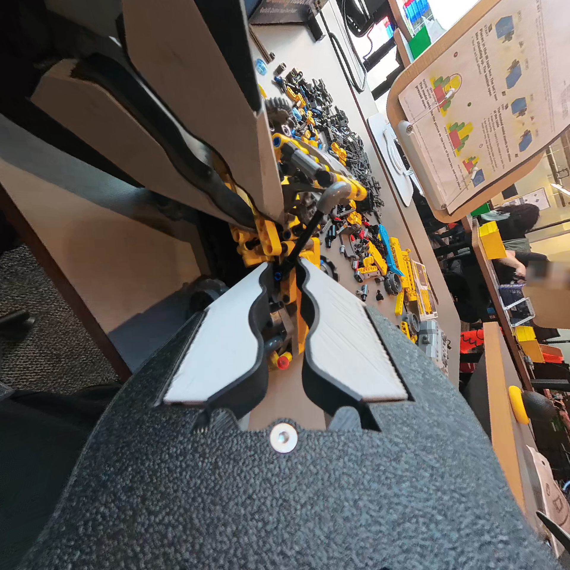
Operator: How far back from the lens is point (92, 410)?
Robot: Maybe 21.3 cm.
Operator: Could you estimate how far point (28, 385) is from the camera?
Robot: Around 53.9 cm.
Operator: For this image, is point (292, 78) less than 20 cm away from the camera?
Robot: no
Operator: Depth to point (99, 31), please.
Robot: The depth is 7.9 cm.
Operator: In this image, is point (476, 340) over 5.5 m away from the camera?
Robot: no
